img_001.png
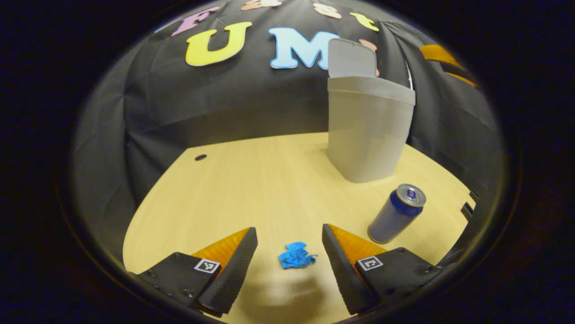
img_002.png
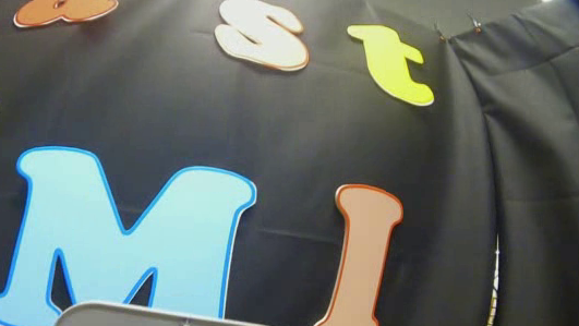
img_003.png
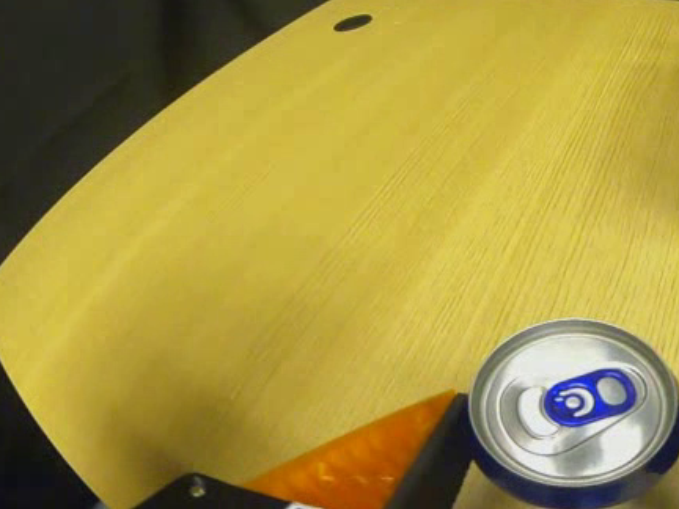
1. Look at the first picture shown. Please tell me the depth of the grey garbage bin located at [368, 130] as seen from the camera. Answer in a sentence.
The z-distance from the camera to the grey garbage bin located at [368, 130] is 27.0 centimetres.
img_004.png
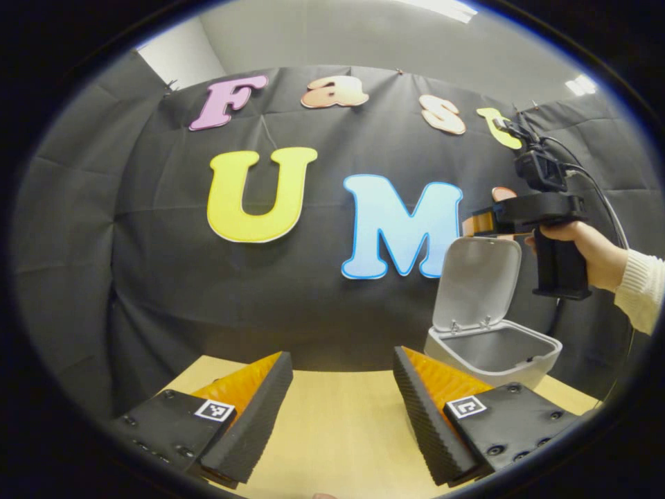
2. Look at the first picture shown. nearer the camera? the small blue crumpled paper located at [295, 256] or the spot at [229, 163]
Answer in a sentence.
Of the small blue crumpled paper located at [295, 256] and the spot at [229, 163], nearest the camera position is the small blue crumpled paper located at [295, 256].
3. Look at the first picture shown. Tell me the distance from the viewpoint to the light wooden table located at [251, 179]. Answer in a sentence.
The light wooden table located at [251, 179] has a depth from the camera of 39.6 centimetres.
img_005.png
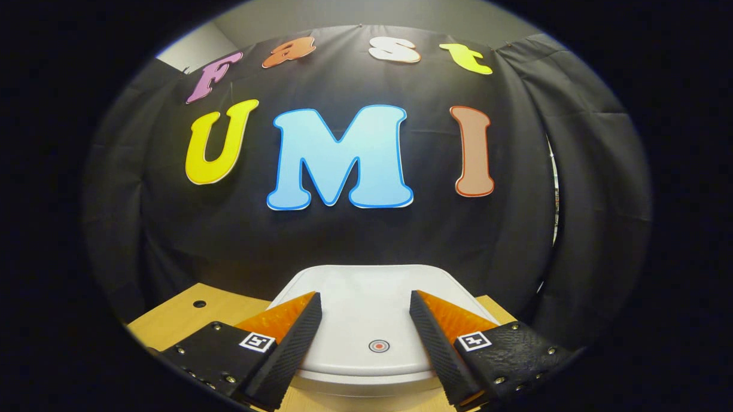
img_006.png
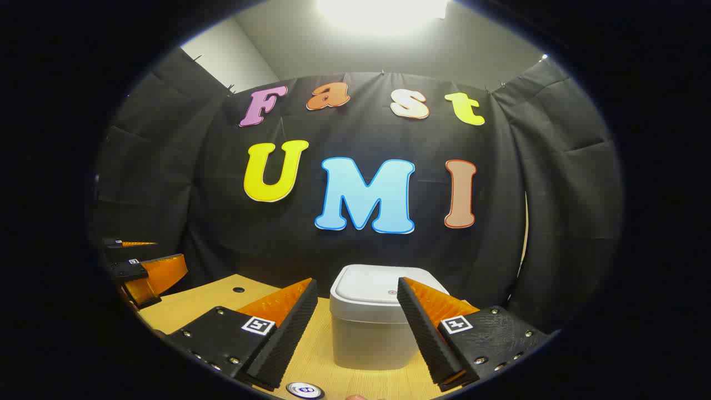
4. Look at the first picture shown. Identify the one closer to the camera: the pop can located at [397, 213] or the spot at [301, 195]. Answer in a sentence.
From the camera's viewpoint, the closer of the pop can located at [397, 213] and the spot at [301, 195] is the pop can located at [397, 213].
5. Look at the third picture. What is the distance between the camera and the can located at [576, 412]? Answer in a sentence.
Relative to the camera, the can located at [576, 412] sits at a depth of 11.5 centimetres.
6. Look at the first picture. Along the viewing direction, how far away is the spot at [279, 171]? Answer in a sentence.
The depth of the spot at [279, 171] is 43.0 centimetres.
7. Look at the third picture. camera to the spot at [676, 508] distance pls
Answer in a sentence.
The camera's distance to the spot at [676, 508] comes out to 14.9 centimetres.
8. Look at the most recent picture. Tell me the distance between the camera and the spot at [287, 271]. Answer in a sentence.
The depth of the spot at [287, 271] is 65.0 centimetres.
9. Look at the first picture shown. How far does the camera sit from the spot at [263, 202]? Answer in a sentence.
In camera coordinates, the spot at [263, 202] has a depth of 31.4 centimetres.
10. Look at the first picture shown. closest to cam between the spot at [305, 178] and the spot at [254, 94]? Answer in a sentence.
Looking at the spot at [305, 178] and the spot at [254, 94], the camera sits closer to the spot at [305, 178].
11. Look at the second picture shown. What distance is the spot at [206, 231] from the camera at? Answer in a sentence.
Measured from the camera, the spot at [206, 231] is 43.6 centimetres away.
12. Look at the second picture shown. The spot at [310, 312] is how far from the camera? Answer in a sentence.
In camera coordinates, the spot at [310, 312] has a depth of 47.5 centimetres.
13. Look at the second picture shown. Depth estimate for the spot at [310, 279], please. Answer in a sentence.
From where the picture was taken, the spot at [310, 279] is about 48.7 centimetres away.
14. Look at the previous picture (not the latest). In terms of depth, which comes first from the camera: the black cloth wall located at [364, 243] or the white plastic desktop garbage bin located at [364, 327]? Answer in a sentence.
For the black cloth wall located at [364, 243] versus the white plastic desktop garbage bin located at [364, 327], closer to the camera is the white plastic desktop garbage bin.
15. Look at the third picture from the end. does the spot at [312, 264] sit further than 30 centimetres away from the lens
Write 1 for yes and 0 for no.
1
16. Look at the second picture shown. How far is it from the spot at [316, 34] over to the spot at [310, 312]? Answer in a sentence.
The segment joining the spot at [316, 34] and the spot at [310, 312] has a length of 60.1 centimetres.
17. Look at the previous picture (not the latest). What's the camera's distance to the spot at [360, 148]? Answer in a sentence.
The spot at [360, 148] has a depth from the camera of 42.4 centimetres.
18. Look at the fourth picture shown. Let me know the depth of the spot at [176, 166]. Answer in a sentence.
Seen from the camera, the spot at [176, 166] lies at a depth of 61.2 centimetres.
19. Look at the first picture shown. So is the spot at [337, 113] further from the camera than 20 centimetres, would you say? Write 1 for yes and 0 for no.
1
